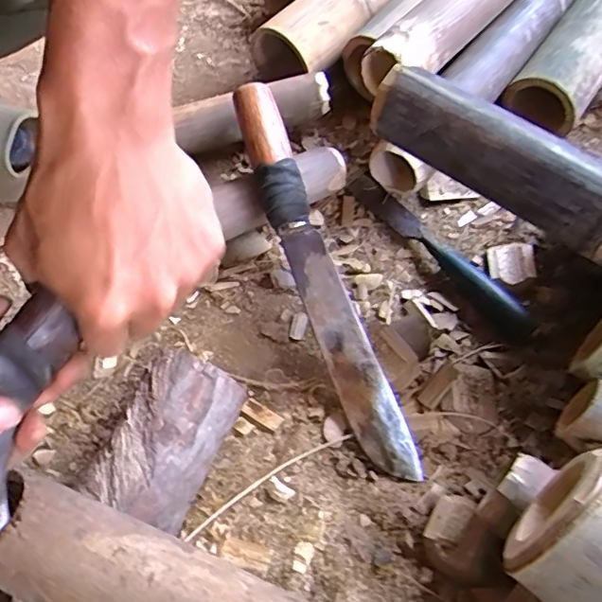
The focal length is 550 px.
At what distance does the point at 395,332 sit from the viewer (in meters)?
0.446

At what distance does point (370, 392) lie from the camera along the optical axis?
1.348 feet

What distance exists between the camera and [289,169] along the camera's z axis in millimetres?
447

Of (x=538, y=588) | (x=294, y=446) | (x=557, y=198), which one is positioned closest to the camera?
(x=538, y=588)

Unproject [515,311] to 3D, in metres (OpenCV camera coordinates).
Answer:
(0.182, 0.009, 0.464)

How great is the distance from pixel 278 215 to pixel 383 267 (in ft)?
0.395

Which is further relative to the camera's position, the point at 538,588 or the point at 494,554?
the point at 494,554

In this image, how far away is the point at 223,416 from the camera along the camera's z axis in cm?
38.4

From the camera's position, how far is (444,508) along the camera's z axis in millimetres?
365

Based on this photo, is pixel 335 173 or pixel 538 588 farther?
pixel 335 173

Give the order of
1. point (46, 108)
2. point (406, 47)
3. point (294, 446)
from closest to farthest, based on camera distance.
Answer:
point (46, 108) < point (294, 446) < point (406, 47)

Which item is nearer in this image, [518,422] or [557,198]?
[557,198]

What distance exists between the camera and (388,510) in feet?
1.252

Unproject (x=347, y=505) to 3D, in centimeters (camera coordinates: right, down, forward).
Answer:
(3.3, 14.6, 38.8)

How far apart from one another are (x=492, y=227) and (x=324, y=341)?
223mm

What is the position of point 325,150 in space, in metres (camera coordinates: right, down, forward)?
(0.022, -0.139, 0.503)

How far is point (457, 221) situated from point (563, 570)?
1.144ft

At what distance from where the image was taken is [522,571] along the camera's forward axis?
0.256 m

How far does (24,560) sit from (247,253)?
0.943 feet

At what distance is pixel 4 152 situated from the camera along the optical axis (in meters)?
0.506

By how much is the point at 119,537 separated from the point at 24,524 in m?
0.051

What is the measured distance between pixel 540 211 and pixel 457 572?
24.6 cm

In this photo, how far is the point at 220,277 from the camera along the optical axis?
0.478 metres
